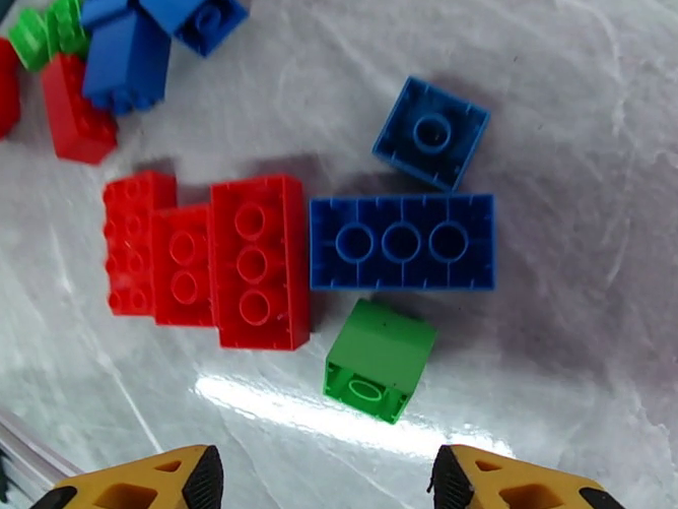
**Question:** Does the width of the small green brick near column 379, row 359 fall short of 0.07m?
**Answer:** yep

**Question:** Tell me whether the long blue brick near column 401, row 244 needs to go down or up in the image to reach the square blue brick near column 431, row 131.
**Answer:** up

**Question:** So if the small green brick near column 379, row 359 were to go to where the square blue brick near column 431, row 131 is, what's that move in the camera's left/right, up/down and forward/back? In m, please.
**Answer:** right 0.02m / up 0.08m / forward 0.00m

